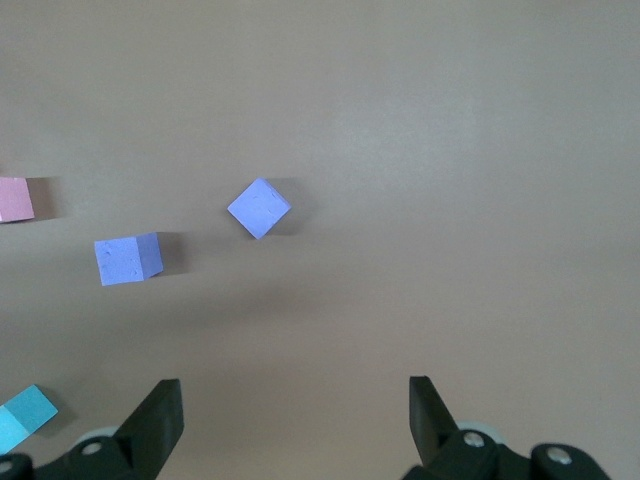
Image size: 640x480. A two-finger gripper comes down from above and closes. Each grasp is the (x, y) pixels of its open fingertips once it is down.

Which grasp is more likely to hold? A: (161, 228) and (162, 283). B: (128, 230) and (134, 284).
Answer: B

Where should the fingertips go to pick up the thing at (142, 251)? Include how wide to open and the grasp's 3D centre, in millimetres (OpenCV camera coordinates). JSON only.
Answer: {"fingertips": [[127, 228], [134, 285]], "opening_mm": 82, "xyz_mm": [-270, 22, 545]}

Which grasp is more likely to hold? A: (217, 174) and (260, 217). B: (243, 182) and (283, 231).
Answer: B

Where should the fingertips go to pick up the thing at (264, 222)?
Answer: [[241, 228], [282, 186]]

